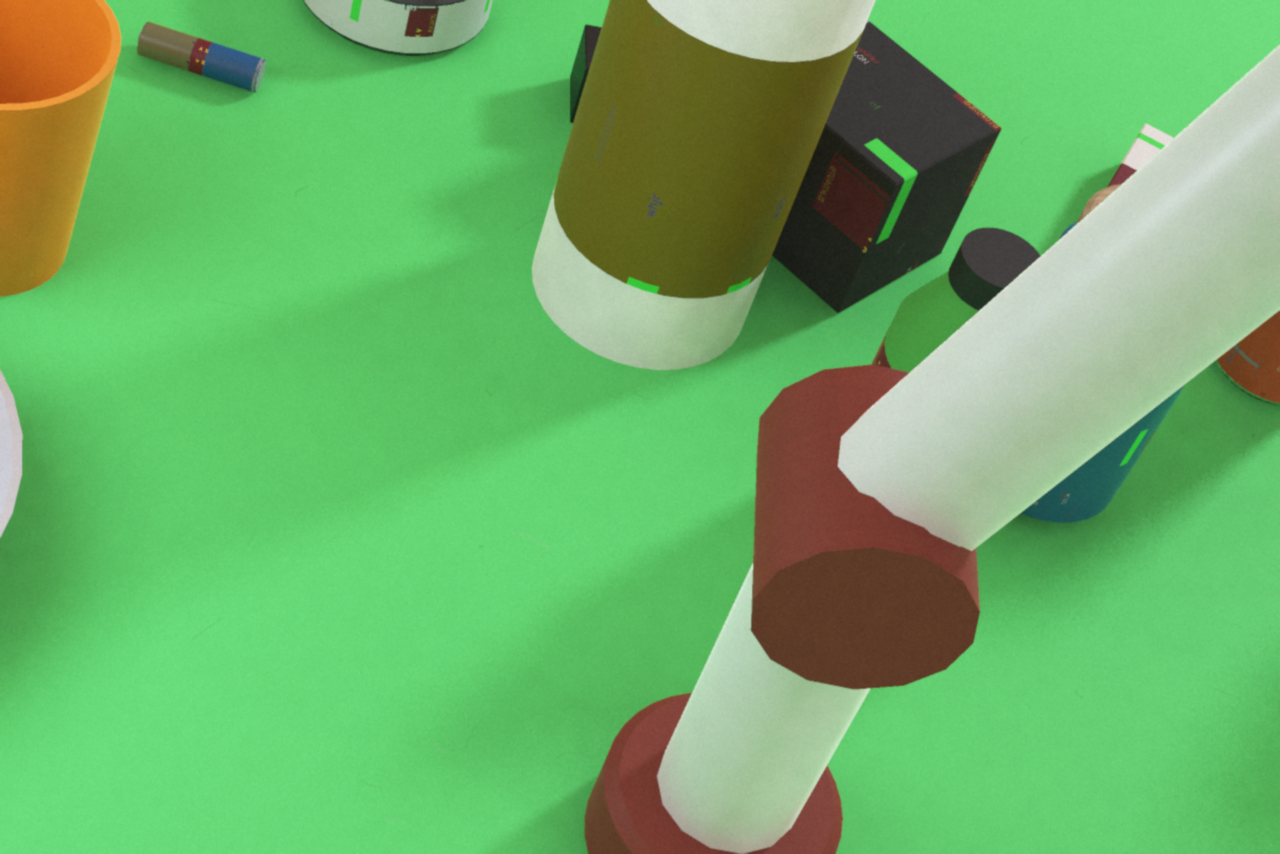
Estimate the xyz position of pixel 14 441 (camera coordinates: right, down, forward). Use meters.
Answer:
(-0.199, 0.005, 0.691)

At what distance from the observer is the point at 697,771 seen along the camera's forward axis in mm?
647

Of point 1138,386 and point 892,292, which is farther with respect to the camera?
point 892,292

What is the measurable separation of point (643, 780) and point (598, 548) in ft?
0.41

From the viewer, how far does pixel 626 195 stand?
786 mm

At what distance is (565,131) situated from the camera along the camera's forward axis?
924 millimetres

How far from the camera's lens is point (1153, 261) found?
1.601ft

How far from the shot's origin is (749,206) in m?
0.79

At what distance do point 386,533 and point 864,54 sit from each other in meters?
0.29

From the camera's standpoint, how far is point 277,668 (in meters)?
0.71

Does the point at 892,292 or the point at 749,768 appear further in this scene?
the point at 892,292

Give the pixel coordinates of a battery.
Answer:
[201, 56]

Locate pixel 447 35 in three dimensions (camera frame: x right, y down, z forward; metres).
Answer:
(-0.082, -0.166, 0.926)

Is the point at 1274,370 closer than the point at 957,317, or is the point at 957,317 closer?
the point at 957,317

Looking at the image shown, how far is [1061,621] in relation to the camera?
80.9 cm

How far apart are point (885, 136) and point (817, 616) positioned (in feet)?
1.11

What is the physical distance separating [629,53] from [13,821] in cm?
32.5

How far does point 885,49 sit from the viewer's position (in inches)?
35.20
